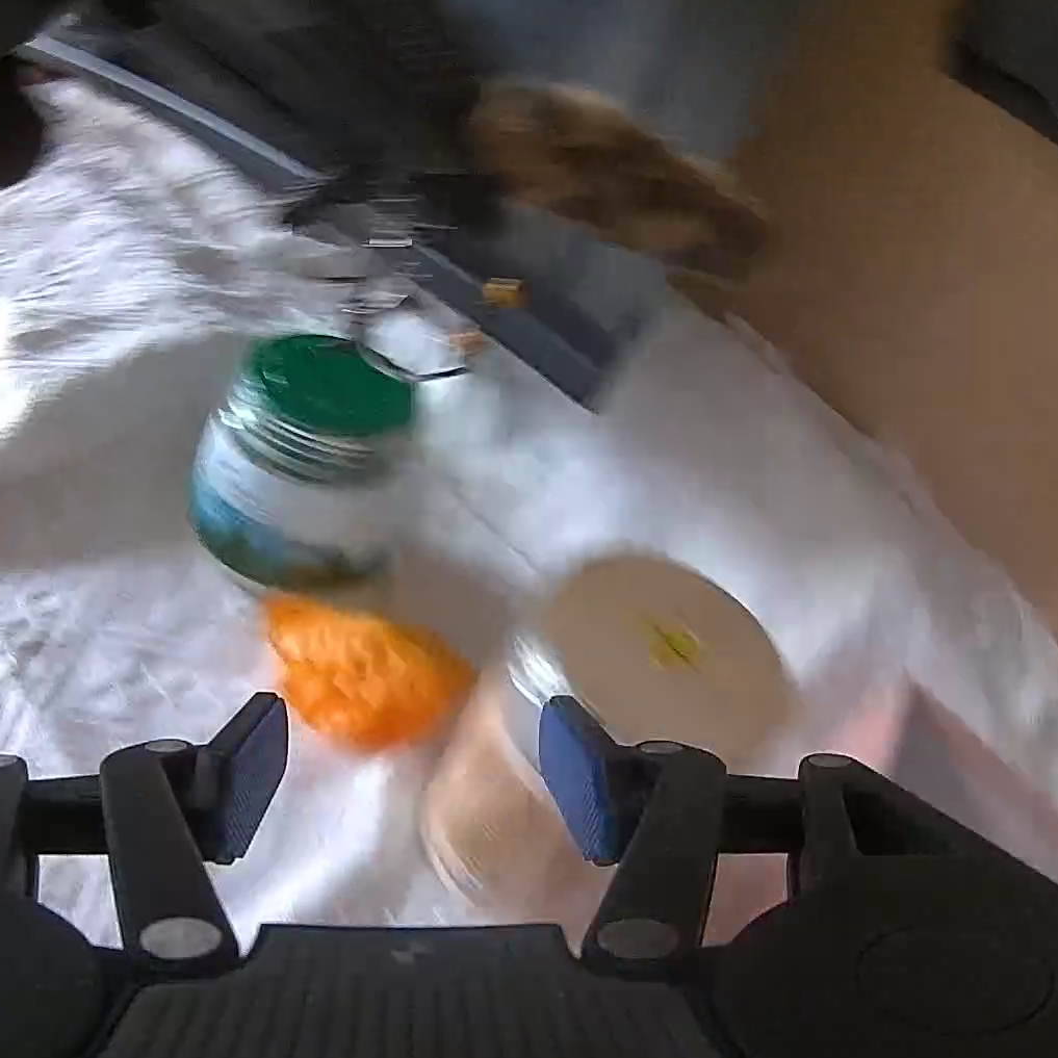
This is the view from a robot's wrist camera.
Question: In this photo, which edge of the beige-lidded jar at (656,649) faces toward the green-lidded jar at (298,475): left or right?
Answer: left

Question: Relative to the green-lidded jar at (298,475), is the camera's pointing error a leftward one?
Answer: no

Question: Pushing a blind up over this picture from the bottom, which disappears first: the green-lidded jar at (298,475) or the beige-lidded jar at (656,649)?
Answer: the beige-lidded jar

